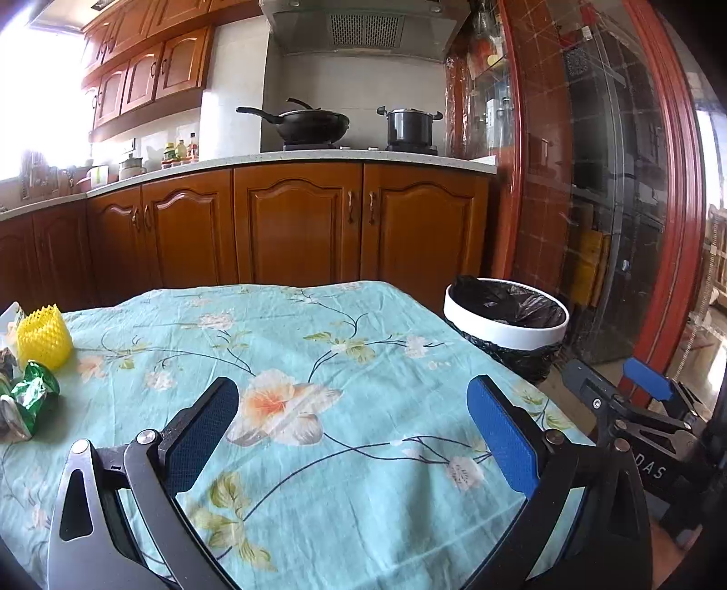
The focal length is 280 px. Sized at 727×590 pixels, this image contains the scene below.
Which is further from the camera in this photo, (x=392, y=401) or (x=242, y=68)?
(x=242, y=68)

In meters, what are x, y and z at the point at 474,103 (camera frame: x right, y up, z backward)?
(0.612, 0.961, -1.035)

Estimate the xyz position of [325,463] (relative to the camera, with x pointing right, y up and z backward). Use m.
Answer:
(-0.016, -0.112, -0.166)

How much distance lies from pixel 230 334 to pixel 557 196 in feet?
3.277

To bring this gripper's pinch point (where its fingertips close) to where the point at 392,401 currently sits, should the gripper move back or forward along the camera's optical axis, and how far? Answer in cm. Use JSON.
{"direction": "forward", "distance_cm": 9.6}

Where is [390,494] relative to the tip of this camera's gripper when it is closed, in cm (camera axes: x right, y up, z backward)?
(2.5, -8.6, -1.0)

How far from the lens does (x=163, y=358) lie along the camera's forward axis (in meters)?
0.267

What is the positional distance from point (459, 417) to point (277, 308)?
0.295m

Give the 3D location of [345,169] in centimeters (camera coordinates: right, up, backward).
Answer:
(-1.4, 41.9, -84.6)

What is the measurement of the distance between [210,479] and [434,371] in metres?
0.223

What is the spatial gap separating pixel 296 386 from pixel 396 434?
0.340 feet

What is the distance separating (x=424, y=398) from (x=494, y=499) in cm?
11.2

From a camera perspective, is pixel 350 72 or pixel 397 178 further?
pixel 350 72

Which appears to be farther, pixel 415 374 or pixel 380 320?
pixel 380 320

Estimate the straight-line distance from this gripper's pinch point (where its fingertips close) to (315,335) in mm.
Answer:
212

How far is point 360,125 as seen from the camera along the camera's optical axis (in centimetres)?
125.6

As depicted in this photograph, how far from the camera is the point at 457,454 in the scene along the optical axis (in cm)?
17.0

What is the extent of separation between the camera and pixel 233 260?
974mm

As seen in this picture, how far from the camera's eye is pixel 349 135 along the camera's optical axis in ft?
4.192

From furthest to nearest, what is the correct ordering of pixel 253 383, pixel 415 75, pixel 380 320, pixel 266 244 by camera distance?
pixel 415 75 → pixel 266 244 → pixel 380 320 → pixel 253 383

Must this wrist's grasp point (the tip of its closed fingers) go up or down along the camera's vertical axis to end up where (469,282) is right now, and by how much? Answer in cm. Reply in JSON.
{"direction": "up", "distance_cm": 6.2}

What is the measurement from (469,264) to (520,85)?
0.687 metres

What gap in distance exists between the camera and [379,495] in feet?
0.461

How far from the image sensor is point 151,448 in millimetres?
59

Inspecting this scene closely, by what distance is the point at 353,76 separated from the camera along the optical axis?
1.147m

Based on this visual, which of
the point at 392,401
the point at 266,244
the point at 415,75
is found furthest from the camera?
the point at 415,75

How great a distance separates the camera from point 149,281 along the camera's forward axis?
1.004 meters
